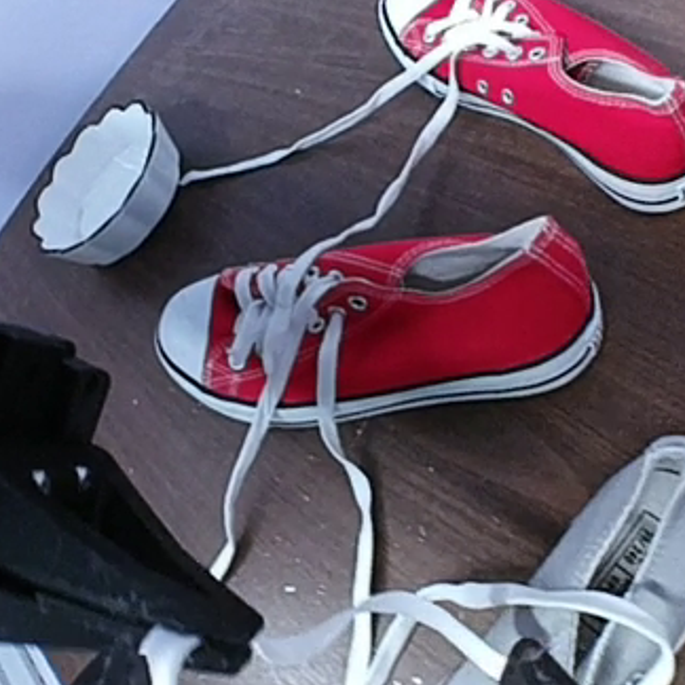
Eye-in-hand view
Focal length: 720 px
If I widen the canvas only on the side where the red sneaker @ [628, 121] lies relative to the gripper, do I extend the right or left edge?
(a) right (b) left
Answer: (a)
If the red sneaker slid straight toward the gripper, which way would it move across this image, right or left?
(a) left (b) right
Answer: (a)
